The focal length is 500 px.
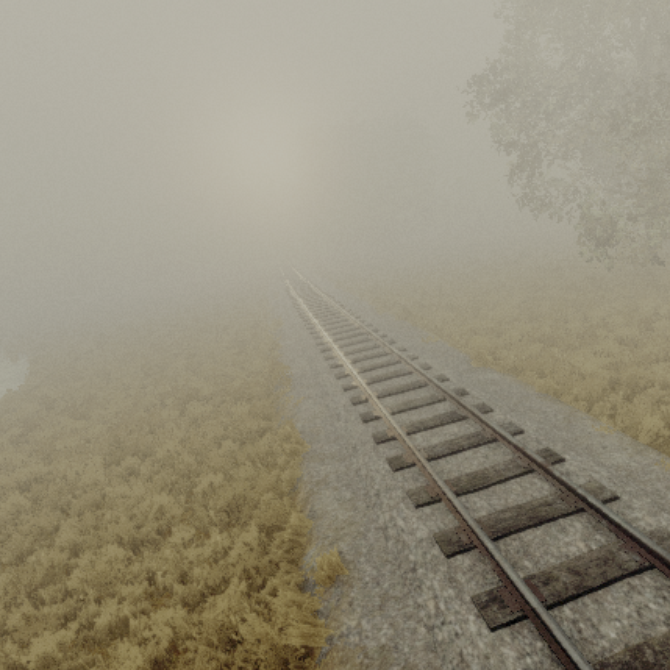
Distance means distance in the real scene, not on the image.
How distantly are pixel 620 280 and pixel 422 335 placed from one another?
32.5 ft

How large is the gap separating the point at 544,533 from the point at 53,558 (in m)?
7.74

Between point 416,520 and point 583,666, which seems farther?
point 416,520

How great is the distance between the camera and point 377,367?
14546mm

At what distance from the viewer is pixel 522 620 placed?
4918mm

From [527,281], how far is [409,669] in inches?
921

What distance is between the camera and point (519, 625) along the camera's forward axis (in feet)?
16.0

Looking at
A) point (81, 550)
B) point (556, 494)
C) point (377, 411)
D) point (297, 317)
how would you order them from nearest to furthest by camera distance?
point (556, 494), point (81, 550), point (377, 411), point (297, 317)

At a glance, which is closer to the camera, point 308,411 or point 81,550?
point 81,550

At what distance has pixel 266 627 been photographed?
575 centimetres

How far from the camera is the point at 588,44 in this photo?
2169 cm

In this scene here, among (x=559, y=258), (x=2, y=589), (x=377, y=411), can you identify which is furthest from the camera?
(x=559, y=258)

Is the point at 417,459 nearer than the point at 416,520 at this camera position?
No

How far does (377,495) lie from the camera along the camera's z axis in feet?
26.3

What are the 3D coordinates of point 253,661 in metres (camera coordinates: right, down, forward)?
(-0.87, 3.62, 5.65)

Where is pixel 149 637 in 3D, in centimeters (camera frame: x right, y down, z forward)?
(-242, 402, 690)

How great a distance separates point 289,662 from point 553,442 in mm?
5231

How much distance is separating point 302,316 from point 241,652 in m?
21.0
